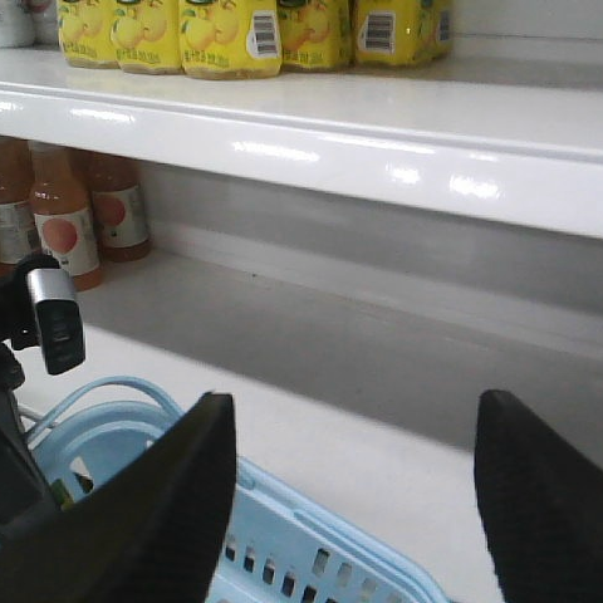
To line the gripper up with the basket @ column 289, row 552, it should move 3.6 centimeters to the left and 20.1 centimeters down.
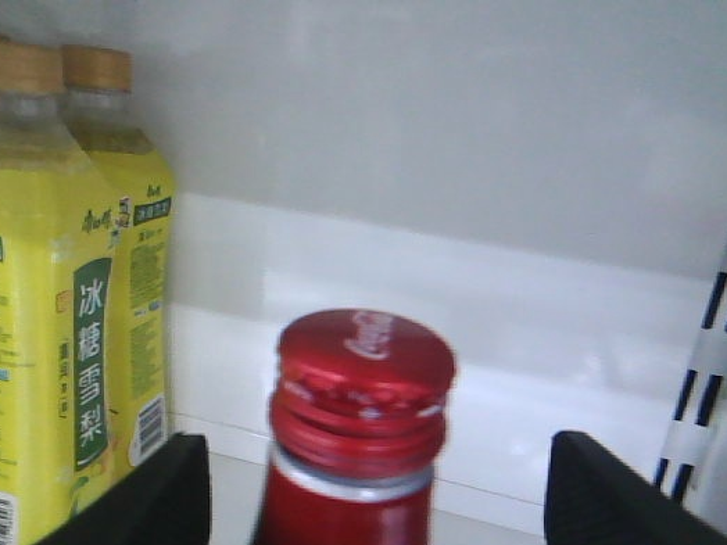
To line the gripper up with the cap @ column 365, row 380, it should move 0.2 centimeters to the left and 2.9 centimeters up.
